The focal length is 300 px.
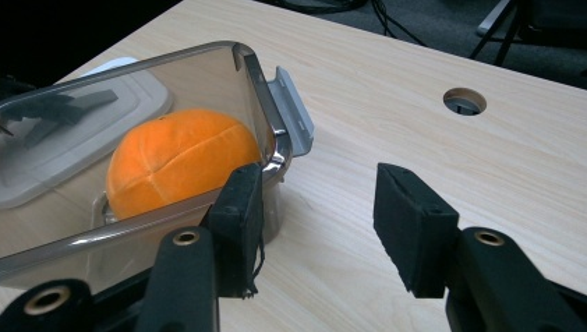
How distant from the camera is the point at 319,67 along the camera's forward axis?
17.13 inches

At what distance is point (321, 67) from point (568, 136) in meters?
0.302

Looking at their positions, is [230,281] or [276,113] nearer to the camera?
[230,281]

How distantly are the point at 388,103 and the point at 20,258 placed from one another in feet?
1.213

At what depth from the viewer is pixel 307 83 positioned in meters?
0.418

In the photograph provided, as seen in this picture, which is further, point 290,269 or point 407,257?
point 290,269

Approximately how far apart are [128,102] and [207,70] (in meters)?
0.079

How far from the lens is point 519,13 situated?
0.846 meters

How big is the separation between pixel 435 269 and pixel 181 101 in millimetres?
274

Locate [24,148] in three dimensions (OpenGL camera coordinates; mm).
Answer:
(-238, 15, -265)

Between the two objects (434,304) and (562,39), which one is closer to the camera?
(434,304)

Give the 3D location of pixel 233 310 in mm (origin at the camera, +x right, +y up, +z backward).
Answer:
(-52, -125, -260)

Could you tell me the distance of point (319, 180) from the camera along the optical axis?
0.327m

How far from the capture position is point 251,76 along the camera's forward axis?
0.237 m

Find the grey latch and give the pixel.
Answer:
(292,120)

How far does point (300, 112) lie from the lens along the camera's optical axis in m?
0.231

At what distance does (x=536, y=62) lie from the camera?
4.238 feet

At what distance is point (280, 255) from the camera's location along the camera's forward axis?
284mm
